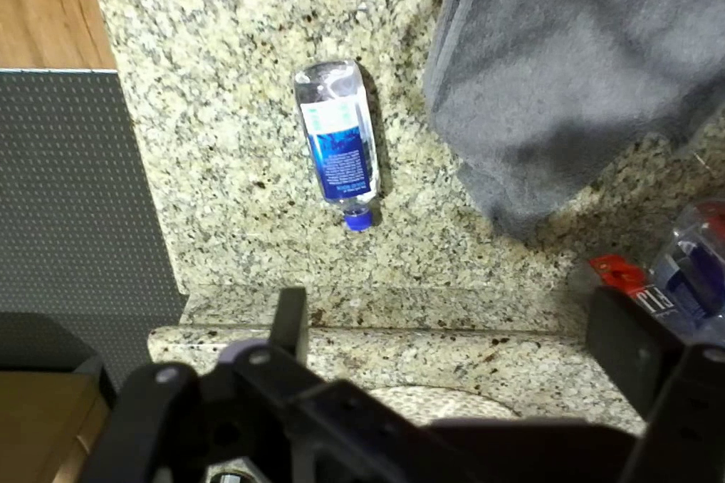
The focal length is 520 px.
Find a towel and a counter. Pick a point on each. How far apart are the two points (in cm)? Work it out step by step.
Towel: pixel (575, 100), depth ≈ 47.9 cm
Counter: pixel (223, 143), depth ≈ 56.8 cm
Offset in the image plane ≈ 34.6 cm
Depth offset = 56.8 − 47.9 = 8.9 cm
Distance = √(offset in the image plane² + depth offset²) = √(34.6² + 8.9²) = 35.7 cm
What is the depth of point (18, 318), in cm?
199.5
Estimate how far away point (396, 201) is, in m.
0.610
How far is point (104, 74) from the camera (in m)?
1.385
